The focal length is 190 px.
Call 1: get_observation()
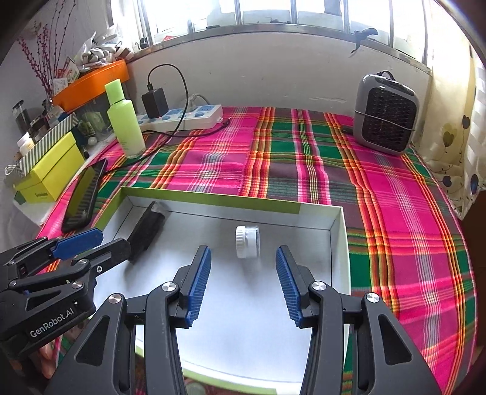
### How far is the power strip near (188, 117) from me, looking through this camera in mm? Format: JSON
{"answer_mm": 338}

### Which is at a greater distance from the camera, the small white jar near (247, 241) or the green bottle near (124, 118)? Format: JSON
{"answer": "green bottle"}

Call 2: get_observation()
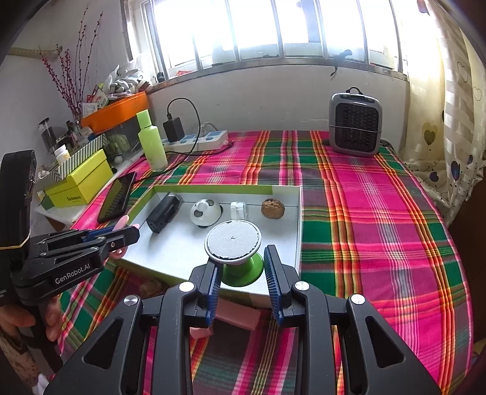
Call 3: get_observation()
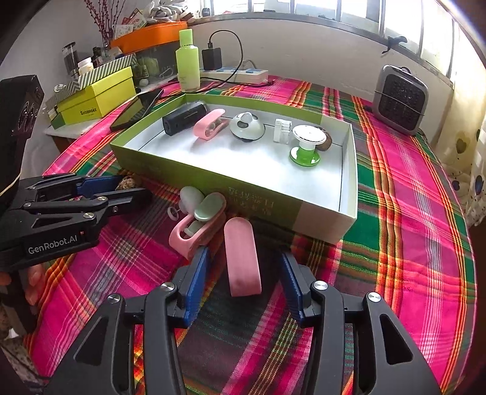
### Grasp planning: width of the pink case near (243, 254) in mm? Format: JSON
{"answer_mm": 18}

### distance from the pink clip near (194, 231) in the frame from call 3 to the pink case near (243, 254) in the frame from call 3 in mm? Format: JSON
{"answer_mm": 38}

